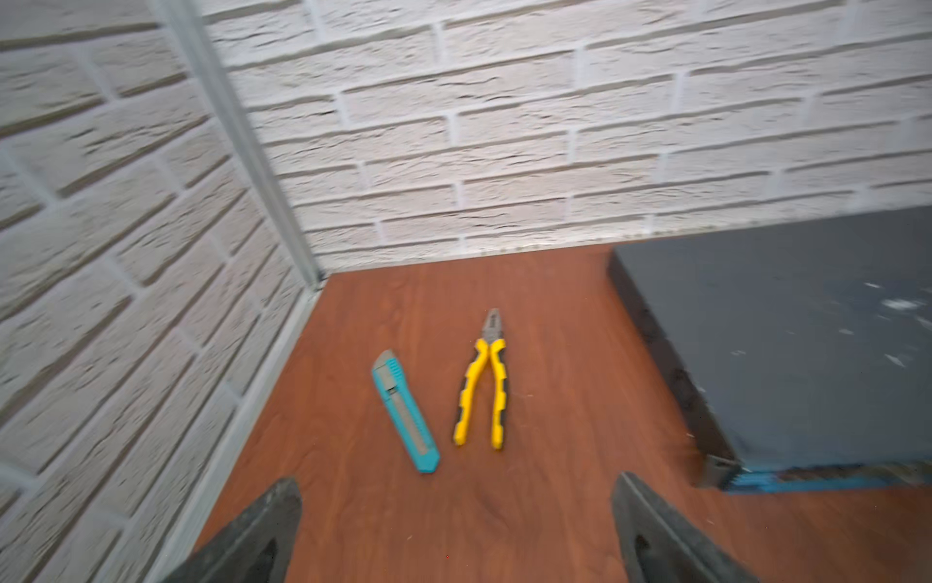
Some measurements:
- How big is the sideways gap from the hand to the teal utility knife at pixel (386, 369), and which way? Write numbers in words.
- Left: eighty-eight millimetres.
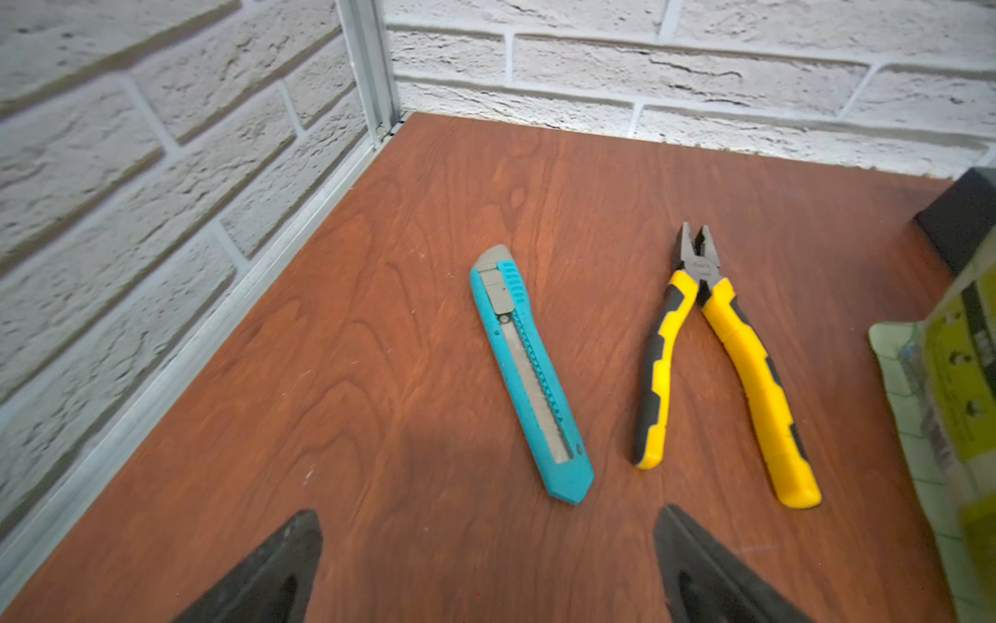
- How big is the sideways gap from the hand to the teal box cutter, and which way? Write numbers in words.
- Right: twenty-two millimetres.
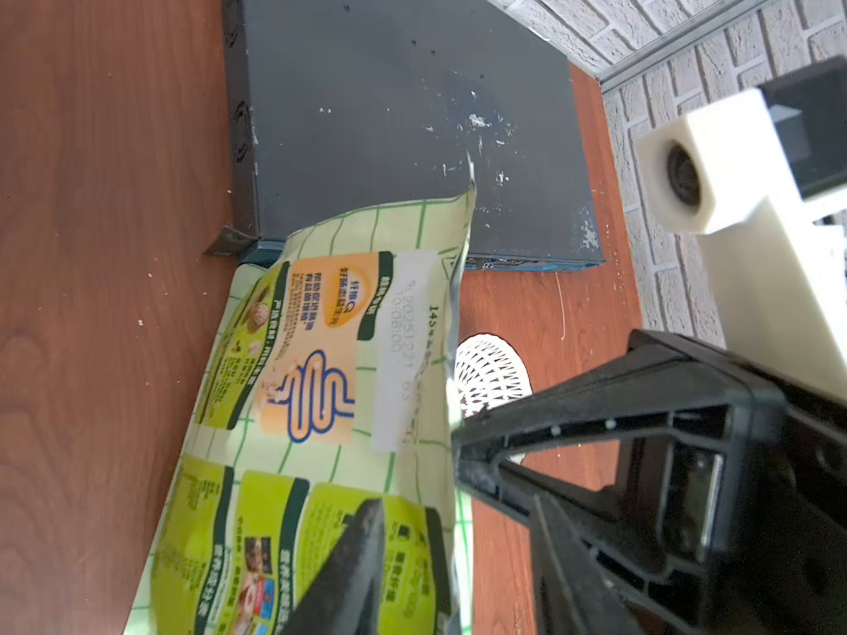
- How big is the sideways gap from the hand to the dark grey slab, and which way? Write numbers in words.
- Left: sixty-two millimetres.
